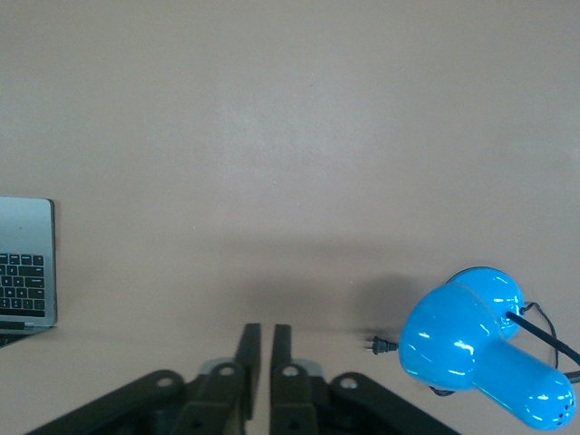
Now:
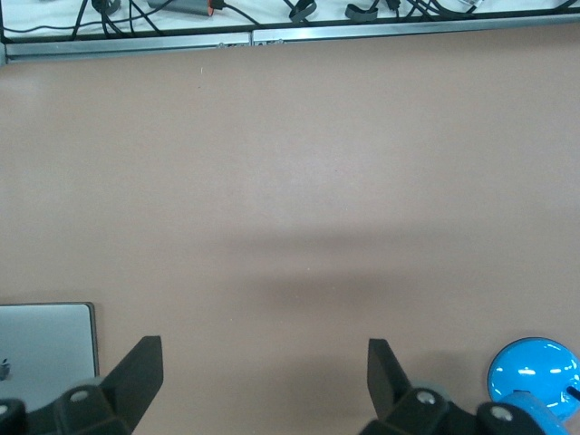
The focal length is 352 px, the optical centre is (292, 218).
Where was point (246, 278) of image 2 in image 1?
[211, 186]
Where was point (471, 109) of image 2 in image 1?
[450, 35]
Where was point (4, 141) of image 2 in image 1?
out of view
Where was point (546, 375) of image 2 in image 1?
[490, 301]
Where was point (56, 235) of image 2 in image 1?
[17, 126]
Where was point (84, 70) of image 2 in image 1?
out of view
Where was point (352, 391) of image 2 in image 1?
[307, 307]
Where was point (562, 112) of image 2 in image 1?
[536, 48]
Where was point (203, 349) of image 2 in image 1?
[163, 255]
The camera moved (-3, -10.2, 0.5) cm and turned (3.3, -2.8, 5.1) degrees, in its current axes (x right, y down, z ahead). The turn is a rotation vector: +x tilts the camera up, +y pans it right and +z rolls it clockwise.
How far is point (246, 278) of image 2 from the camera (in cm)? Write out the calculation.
Match in image 1: (211, 186)
Lens distortion: small
Without the rotation = (211, 186) rotated by (-3.3, 2.8, -5.1) degrees = (228, 213)
Disparity in y = 213 - 278 = -65 px
Pixels from centre = 213 - 218 = -5 px
Depth = (focal length * move down - pixels from centre * move ahead) / disparity = (352 * (-10.2) - (-5) * 0.5) / (-65) = (-3590.4 - (-2.5)) / (-65) = -3587.9 / (-65) = 55.2 cm
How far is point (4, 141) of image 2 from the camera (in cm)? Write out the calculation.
Match in image 1: out of view, so can't triangulate
Depth by eye ≈ 56.0 cm
